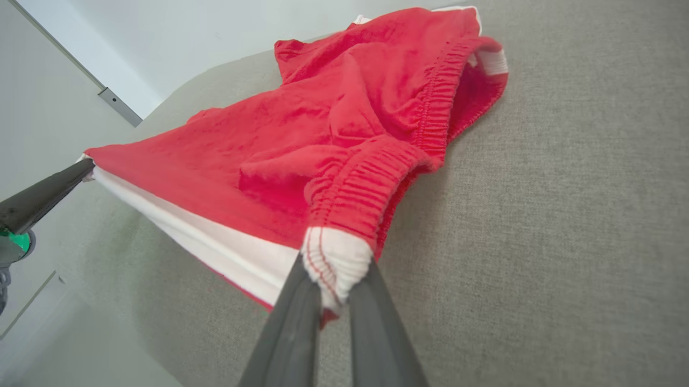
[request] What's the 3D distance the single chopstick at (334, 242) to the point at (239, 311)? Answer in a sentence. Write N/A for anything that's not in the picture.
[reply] N/A
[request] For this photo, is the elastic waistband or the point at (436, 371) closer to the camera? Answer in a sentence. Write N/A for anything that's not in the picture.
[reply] The elastic waistband is closer.
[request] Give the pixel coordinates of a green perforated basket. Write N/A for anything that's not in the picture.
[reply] N/A
